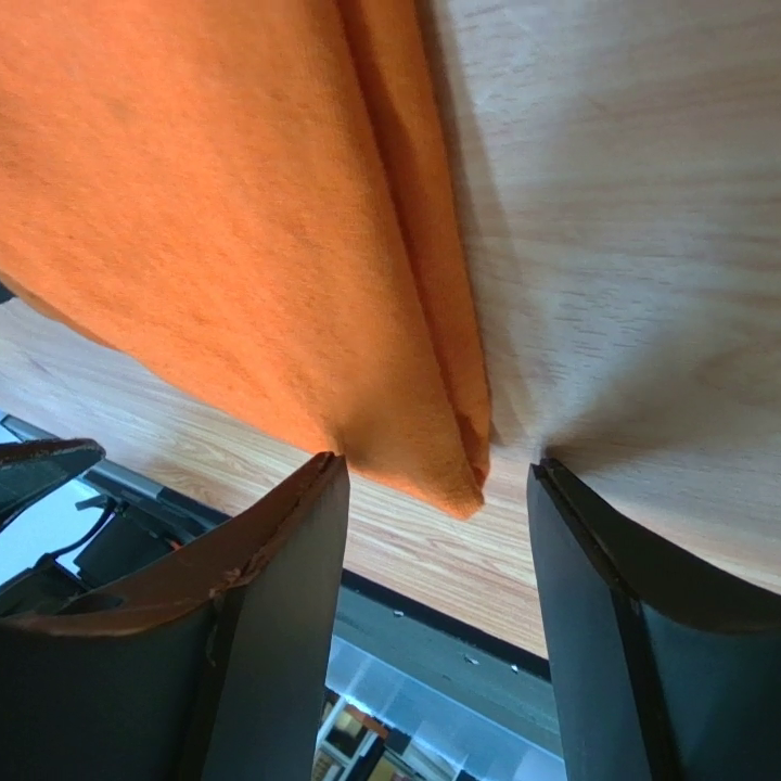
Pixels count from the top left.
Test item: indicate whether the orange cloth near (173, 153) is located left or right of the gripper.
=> Left
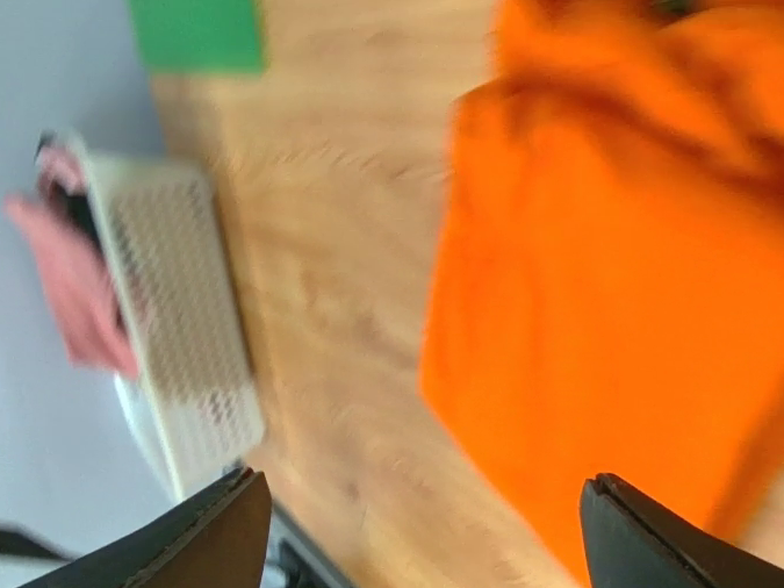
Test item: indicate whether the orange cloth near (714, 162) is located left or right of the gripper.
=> Right
